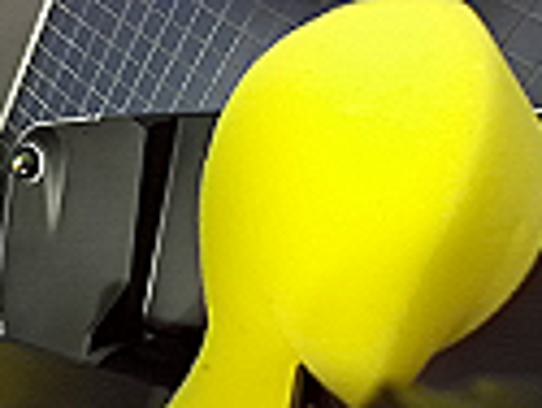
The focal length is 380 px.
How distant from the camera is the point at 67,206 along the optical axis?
47.1cm

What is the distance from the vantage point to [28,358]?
15.7 centimetres

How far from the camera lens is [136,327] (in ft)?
1.40

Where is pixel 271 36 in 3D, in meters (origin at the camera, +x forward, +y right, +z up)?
(0.619, 0.000, 0.272)

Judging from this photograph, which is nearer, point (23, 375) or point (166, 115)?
point (23, 375)

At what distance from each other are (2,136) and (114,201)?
0.71 meters

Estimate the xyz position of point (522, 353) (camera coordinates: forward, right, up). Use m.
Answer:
(0.288, 0.193, -0.115)

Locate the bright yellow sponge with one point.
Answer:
(383, 206)

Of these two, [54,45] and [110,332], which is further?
[54,45]

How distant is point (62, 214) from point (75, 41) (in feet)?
1.66

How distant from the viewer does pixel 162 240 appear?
1.473ft

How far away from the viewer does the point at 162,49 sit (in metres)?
0.71

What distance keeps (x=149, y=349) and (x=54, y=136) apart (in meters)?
0.29

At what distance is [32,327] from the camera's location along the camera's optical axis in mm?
473

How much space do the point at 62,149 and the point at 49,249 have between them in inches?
5.00

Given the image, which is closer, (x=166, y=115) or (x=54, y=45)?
(x=166, y=115)

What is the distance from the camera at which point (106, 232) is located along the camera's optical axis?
0.45m

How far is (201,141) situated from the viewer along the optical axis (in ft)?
1.48
